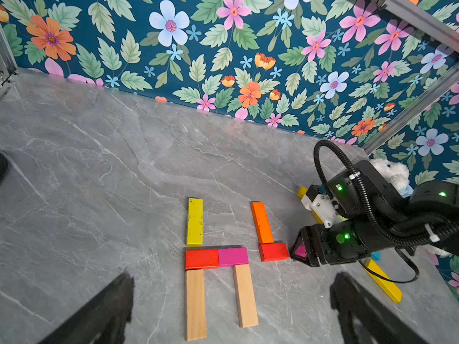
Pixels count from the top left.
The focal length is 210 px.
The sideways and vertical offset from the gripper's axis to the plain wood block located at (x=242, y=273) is 1 cm right and 25 cm down.
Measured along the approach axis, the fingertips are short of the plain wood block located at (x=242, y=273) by 19 cm.
